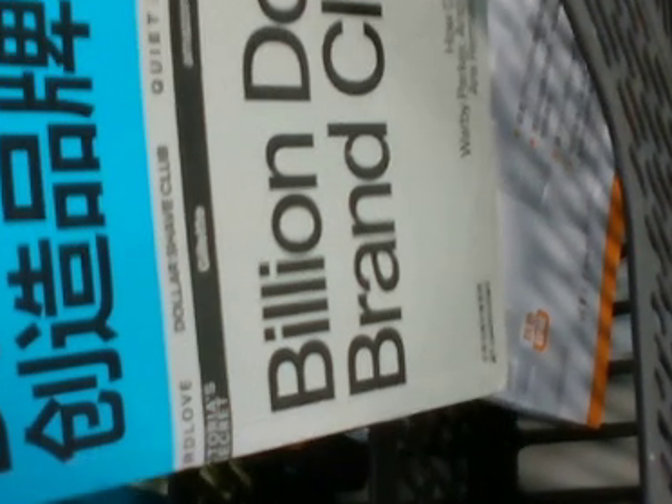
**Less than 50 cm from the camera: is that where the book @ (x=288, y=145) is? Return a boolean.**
True

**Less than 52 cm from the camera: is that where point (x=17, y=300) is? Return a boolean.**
True

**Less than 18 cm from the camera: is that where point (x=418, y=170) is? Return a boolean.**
False

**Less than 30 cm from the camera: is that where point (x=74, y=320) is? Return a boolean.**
True

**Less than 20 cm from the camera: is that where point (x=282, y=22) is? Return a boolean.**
False

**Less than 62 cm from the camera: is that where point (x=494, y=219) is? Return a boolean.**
True

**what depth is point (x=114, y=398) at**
22.5 cm.

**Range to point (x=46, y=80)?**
21.8 cm.

